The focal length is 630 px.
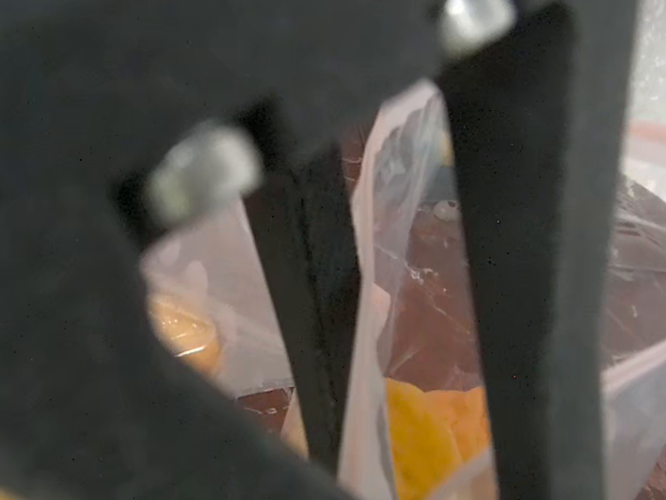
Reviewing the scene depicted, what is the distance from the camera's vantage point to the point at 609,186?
5.4 centimetres

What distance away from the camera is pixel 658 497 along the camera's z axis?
34.1 centimetres

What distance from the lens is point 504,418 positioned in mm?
61

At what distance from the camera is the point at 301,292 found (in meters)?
0.097

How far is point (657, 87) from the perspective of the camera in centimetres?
60.8

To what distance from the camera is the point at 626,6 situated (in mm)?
52

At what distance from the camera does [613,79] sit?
5.2cm

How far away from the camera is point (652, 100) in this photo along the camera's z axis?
24.21 inches
